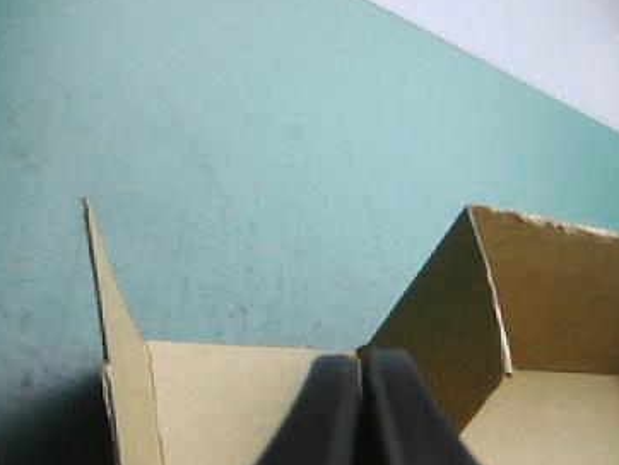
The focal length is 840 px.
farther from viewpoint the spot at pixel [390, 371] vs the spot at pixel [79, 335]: spot at pixel [79, 335]
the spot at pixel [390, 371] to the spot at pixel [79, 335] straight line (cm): 25
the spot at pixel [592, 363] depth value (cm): 46
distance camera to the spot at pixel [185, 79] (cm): 46
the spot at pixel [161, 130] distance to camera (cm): 43
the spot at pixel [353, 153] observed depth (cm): 51
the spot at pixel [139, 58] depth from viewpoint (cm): 45
